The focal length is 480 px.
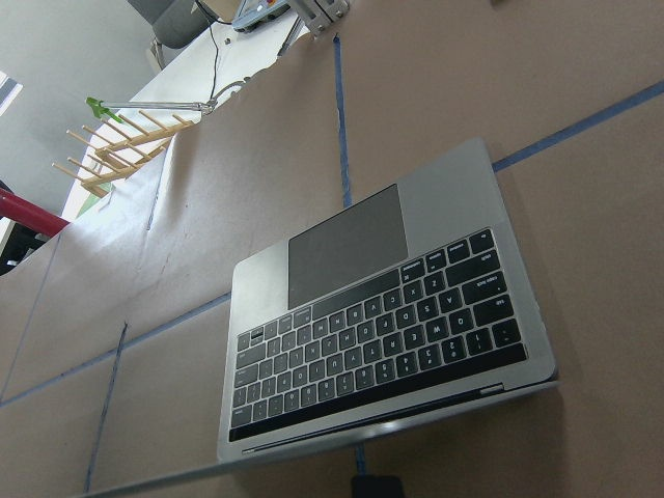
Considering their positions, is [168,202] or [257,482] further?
[168,202]

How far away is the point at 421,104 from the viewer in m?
0.49

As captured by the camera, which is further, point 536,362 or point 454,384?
point 454,384

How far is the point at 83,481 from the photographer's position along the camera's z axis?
574 mm

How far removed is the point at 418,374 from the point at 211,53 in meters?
1.16

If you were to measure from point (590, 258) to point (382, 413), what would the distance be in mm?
177

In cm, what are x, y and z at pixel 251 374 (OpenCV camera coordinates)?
(-7.8, 12.1, 45.7)

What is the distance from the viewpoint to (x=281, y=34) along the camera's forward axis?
102.0 cm

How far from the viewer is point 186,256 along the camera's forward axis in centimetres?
66.1

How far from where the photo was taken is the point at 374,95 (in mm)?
547

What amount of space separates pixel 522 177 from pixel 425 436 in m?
0.20

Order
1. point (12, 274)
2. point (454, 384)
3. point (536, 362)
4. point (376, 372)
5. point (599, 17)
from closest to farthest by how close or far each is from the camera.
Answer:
point (536, 362) → point (454, 384) → point (376, 372) → point (599, 17) → point (12, 274)

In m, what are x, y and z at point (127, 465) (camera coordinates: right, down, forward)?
(-0.229, 0.242, 0.532)

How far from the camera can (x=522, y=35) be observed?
0.44m

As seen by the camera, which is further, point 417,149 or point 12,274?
point 12,274

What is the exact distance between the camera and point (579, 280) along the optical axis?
30.8 centimetres

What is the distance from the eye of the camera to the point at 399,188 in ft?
1.45

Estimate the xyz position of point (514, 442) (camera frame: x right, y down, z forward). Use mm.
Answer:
(109, 118, 290)

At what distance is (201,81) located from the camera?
1.22 m

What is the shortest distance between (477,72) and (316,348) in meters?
0.30

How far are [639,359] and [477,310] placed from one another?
0.10 metres

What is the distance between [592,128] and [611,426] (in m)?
0.21

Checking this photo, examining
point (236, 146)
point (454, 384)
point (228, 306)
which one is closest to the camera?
point (454, 384)
